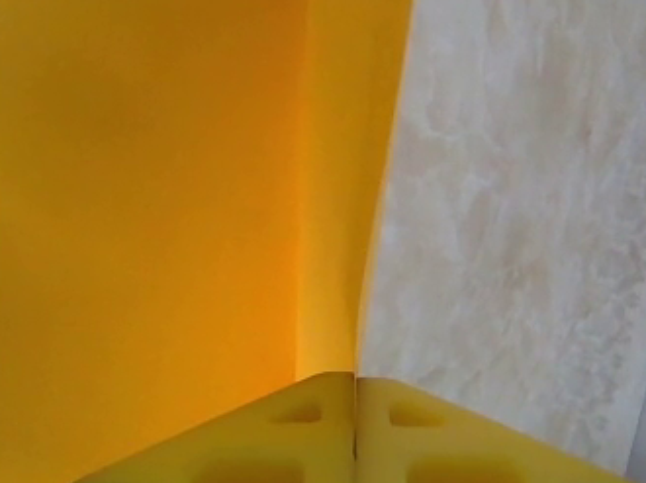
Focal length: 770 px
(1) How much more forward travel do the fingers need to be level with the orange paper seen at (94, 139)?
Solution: 3.5 centimeters
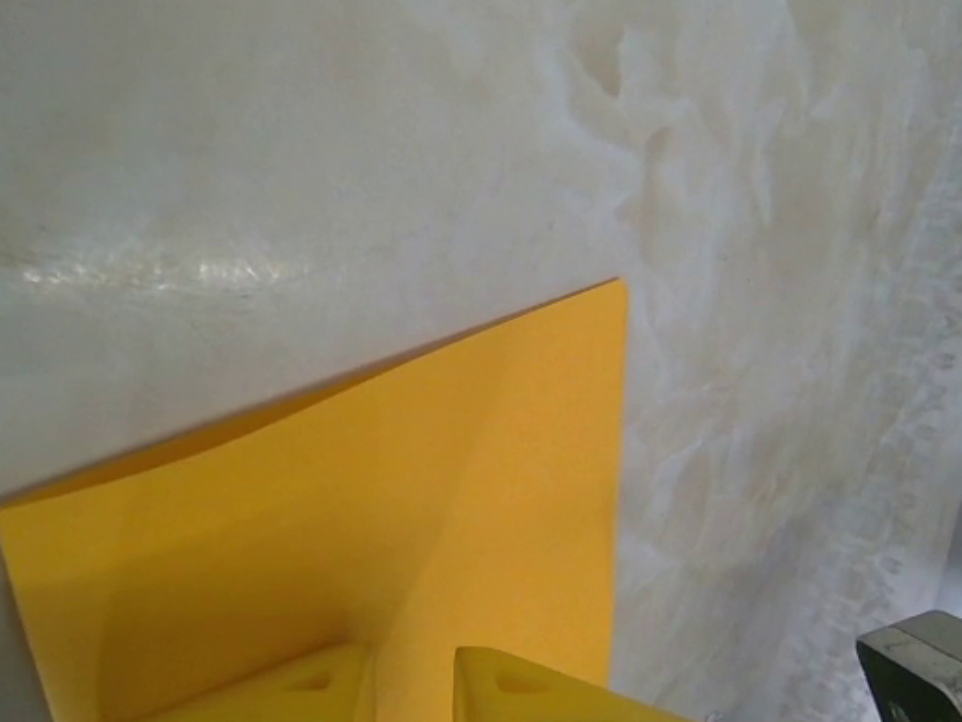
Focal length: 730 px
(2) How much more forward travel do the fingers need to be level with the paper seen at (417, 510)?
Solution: 1.1 centimeters
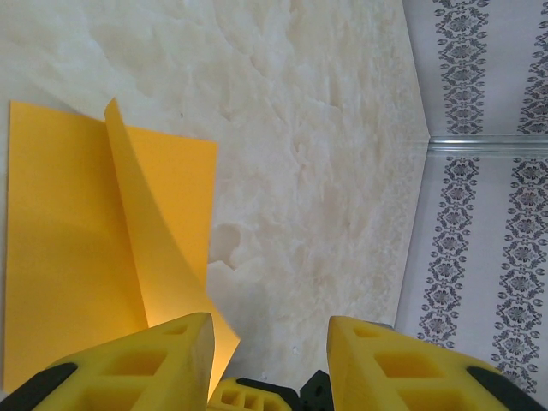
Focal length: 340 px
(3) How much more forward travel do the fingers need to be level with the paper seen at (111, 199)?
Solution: 6.1 centimeters
